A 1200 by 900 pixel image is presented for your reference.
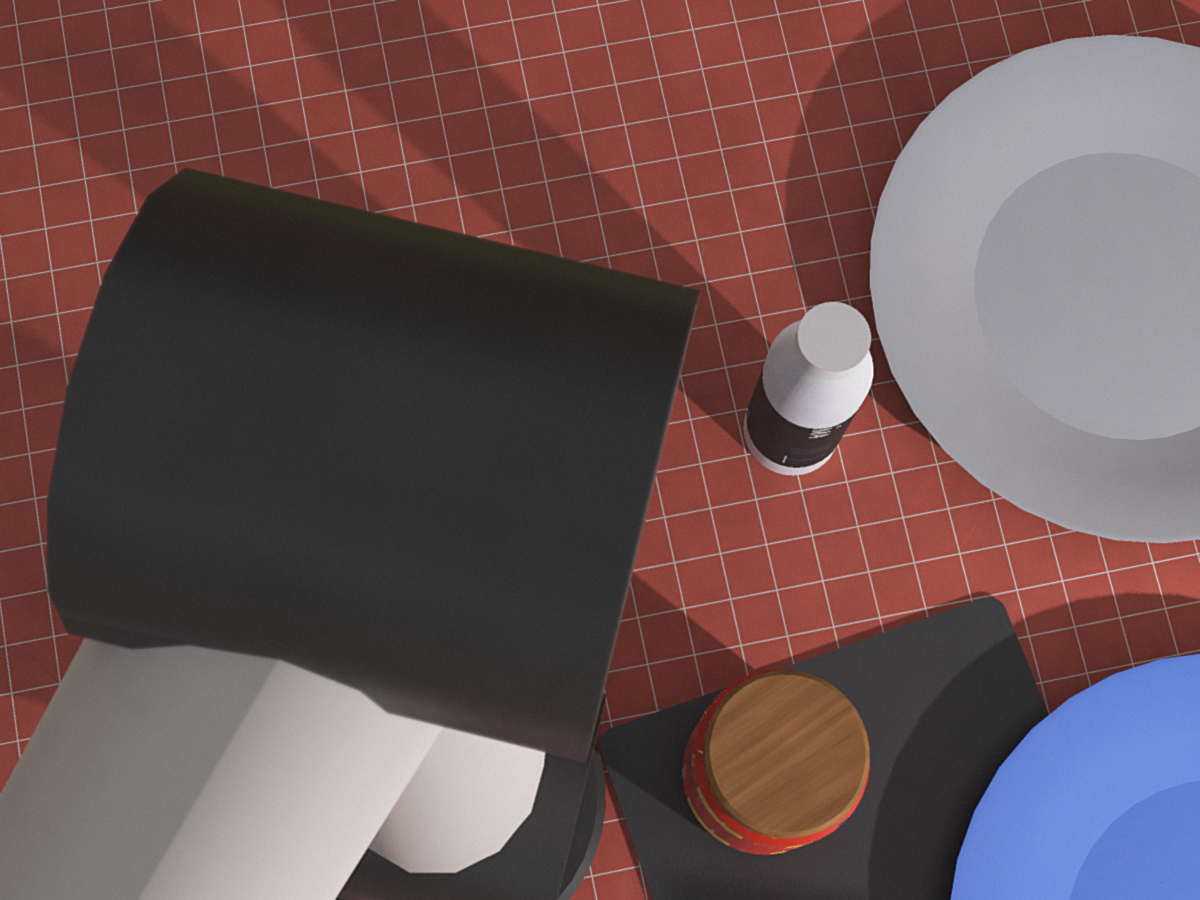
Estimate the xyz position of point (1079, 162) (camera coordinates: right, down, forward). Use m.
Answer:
(0.240, -0.144, 0.950)

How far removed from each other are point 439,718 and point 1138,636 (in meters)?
0.57

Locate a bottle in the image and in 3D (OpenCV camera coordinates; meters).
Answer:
(809, 389), at (0.088, -0.025, 0.797)

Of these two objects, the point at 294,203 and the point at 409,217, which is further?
the point at 409,217

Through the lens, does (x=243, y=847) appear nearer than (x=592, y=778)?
Yes

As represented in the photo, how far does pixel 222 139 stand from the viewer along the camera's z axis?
94.6cm

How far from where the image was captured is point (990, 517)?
90.7 centimetres

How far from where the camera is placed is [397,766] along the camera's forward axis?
419 millimetres

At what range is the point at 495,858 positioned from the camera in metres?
0.73

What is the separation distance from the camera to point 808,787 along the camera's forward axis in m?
0.77

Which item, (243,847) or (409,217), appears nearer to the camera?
(243,847)

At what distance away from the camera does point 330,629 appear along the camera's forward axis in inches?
14.87

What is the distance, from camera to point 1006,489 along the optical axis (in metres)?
0.89

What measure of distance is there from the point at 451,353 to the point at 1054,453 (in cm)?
59.0

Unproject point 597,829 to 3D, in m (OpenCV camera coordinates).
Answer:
(-0.001, 0.167, 0.834)

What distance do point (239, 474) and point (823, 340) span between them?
44.1cm

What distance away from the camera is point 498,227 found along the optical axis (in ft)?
3.08

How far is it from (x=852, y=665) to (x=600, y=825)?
0.14 metres
